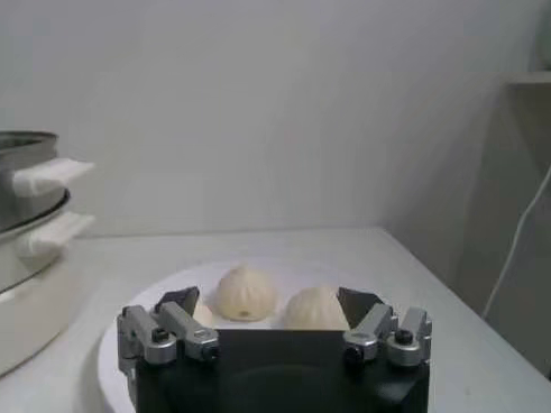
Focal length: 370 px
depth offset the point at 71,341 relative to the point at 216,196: -29.6 cm.
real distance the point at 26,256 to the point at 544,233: 85.3 cm.
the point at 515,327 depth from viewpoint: 81.8 cm.
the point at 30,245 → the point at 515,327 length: 91.2 cm.
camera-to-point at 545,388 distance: 37.4 cm.
